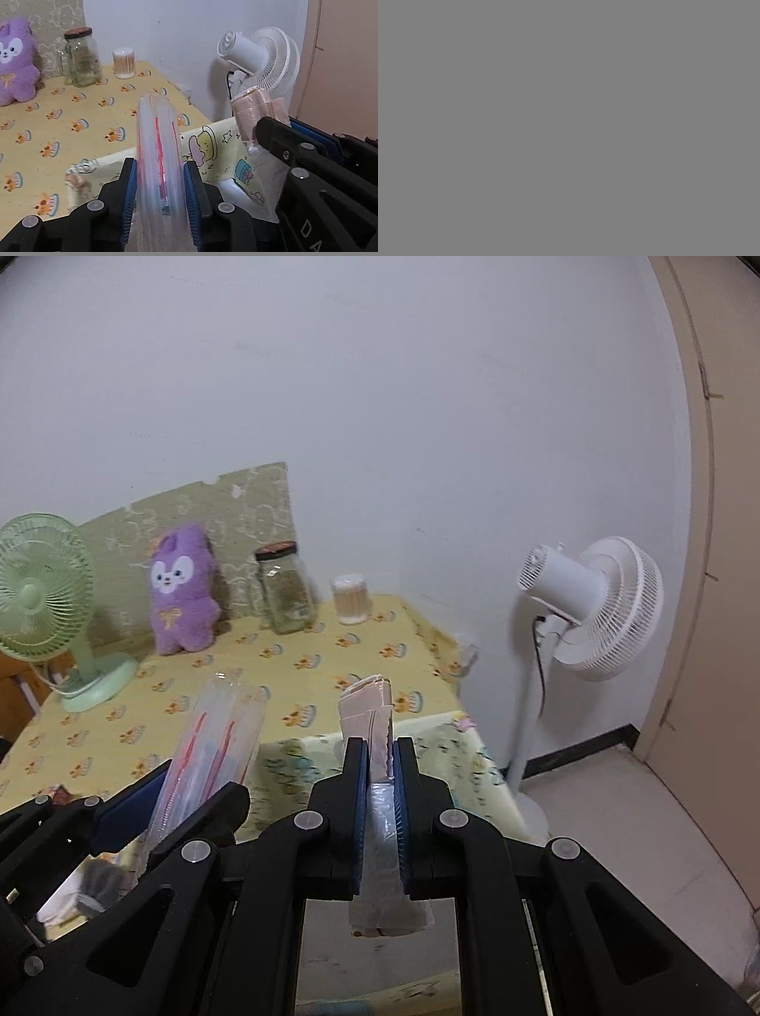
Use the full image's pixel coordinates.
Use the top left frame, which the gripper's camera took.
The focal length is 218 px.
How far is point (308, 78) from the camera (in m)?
0.966
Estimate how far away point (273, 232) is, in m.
0.062
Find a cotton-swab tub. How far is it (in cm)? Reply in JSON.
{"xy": [124, 63], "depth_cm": 54.5}
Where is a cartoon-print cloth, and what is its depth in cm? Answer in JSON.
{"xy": [227, 148], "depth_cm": 23.3}
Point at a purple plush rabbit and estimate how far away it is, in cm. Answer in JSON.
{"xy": [13, 63], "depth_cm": 43.9}
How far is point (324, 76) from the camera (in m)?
0.866
